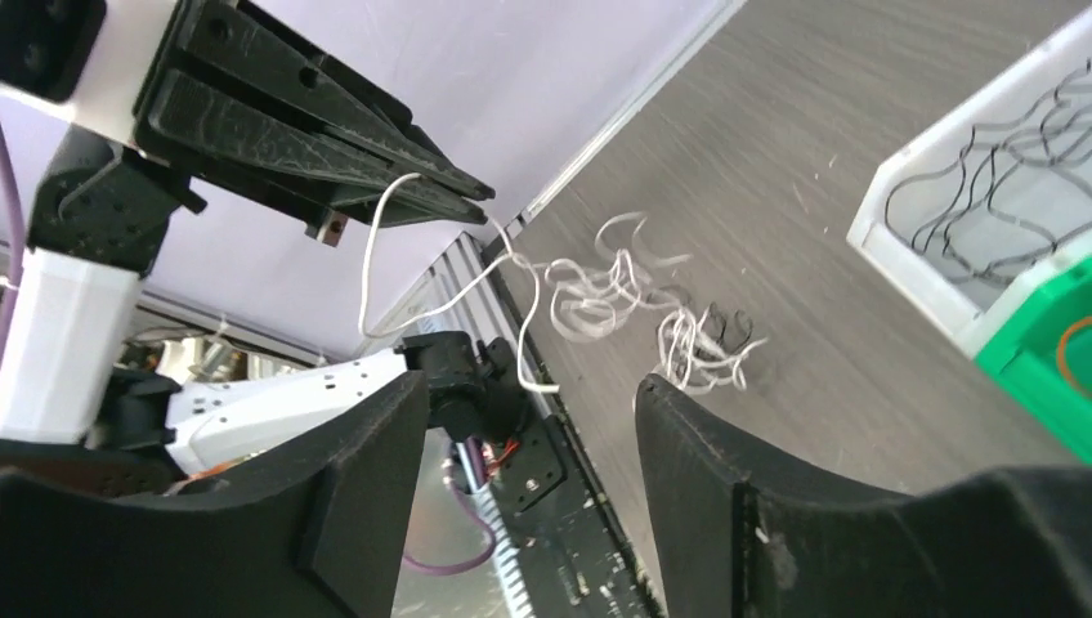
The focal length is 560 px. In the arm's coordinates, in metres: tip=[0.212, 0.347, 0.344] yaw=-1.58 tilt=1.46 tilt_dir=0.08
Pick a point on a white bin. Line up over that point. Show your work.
White bin: pixel (1041, 205)
Spot straight below the gripper: (838, 545)
Gap right in the picture ≈ 0.181 m
Gap up in the picture ≈ 0.190 m
Picture right, in the arm's axes = (cos(yaw), sin(yaw)) = (cos(-1.58), sin(-1.58)) = (-0.009, -1.000)
Picture up, in the arm's axes = (-sin(yaw), cos(yaw)) = (1.000, -0.009)
Move = gap right * picture right + gap up * picture up = 0.181 * (-0.009, -1.000) + 0.190 * (1.000, -0.009) = (0.188, -0.183) m
Target = tip + move = (0.212, 0.347) + (0.188, -0.183) = (0.400, 0.164) m
Distance to move = sqrt(0.188^2 + (-0.183)^2) = 0.262 m
Lined up to begin with (within 0.02 m)? 0.262 >= 0.02, so no
